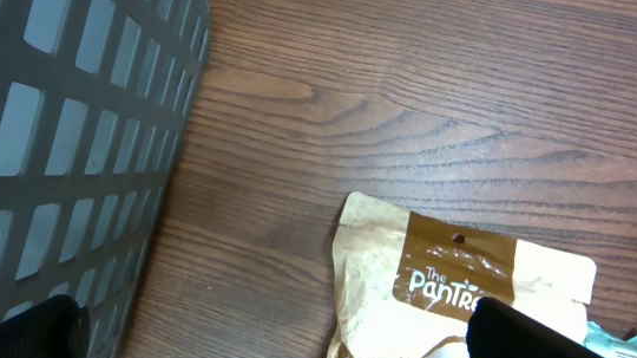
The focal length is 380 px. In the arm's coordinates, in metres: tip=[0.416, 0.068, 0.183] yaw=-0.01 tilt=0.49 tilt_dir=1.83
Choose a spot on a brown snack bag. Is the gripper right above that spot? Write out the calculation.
Brown snack bag: pixel (420, 265)
Going straight down, the gripper lands at: (299, 234)
Error right in the image ≈ 0.077 m
Error up in the image ≈ -0.015 m
Image right, in the arm's axes = (cos(yaw), sin(yaw)) = (cos(-0.01), sin(-0.01)) = (1.000, -0.010)
Image up, in the arm's axes = (-sin(yaw), cos(yaw)) = (0.010, 1.000)
Move = error right × image right + error up × image up = 0.077 × (1.000, -0.010) + (-0.015) × (0.010, 1.000) = (0.077, -0.016) m
New position = tip + move = (0.416, 0.068) + (0.077, -0.016) = (0.493, 0.052) m
Distance to move = √(0.077² + (-0.016)²) = 0.079 m
Lined up (within 0.02 m)? 0.079 ≥ 0.02, so no
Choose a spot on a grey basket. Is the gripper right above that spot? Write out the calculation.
Grey basket: pixel (47, 58)
Going straight down, the gripper lands at: (299, 234)
Error right in the image ≈ -0.065 m
Error up in the image ≈ 0.070 m
Image right, in the arm's axes = (cos(yaw), sin(yaw)) = (cos(-0.01), sin(-0.01)) = (1.000, -0.010)
Image up, in the arm's axes = (-sin(yaw), cos(yaw)) = (0.010, 1.000)
Move = error right × image right + error up × image up = -0.065 × (1.000, -0.010) + 0.070 × (0.010, 1.000) = (-0.064, 0.071) m
New position = tip + move = (0.416, 0.068) + (-0.064, 0.071) = (0.352, 0.139) m
Distance to move = √((-0.064)² + 0.071²) = 0.096 m
Lined up (within 0.02 m)? 0.096 ≥ 0.02, so no
